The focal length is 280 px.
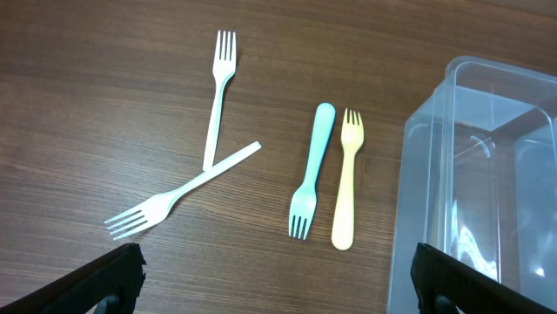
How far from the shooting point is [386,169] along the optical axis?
318 millimetres

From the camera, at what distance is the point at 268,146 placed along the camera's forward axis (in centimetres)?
31.6

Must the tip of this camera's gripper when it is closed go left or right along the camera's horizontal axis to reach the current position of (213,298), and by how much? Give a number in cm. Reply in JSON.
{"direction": "left", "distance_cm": 6.0}

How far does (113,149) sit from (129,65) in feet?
0.351

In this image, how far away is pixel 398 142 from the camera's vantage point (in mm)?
330

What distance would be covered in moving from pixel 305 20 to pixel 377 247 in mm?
298

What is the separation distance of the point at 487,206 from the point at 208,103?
1.105 feet

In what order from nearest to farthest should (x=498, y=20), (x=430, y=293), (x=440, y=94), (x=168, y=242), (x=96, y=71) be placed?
(x=430, y=293) < (x=440, y=94) < (x=168, y=242) < (x=96, y=71) < (x=498, y=20)

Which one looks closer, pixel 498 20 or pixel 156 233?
pixel 156 233

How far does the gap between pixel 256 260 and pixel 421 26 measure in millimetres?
379

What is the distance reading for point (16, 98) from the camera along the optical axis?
31.1 cm

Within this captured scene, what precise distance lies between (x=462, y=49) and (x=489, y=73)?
159 mm

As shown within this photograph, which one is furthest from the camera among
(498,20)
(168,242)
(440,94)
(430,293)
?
(498,20)

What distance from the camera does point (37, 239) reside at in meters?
0.266

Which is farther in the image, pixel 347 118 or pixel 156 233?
pixel 347 118

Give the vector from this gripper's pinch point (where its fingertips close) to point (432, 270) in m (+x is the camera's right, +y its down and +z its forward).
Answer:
(0.047, 0.000, -0.012)

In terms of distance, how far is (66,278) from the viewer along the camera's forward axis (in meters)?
0.068

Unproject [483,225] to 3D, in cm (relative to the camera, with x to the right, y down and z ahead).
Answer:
(22.3, 7.4, 30.5)

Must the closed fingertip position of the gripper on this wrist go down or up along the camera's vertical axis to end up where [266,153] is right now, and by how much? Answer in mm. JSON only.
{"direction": "up", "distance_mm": 39}

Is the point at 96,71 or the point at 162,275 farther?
the point at 96,71

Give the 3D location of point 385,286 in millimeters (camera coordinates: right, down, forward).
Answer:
(105, 127, 277)

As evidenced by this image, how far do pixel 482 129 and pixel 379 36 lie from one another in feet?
0.576

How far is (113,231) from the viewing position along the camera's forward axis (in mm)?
274

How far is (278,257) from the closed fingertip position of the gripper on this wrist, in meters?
0.194

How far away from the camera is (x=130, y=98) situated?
1.055ft

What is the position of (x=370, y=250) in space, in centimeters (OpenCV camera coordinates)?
(9.3, 9.5, 28.7)

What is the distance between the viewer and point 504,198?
31.7 cm
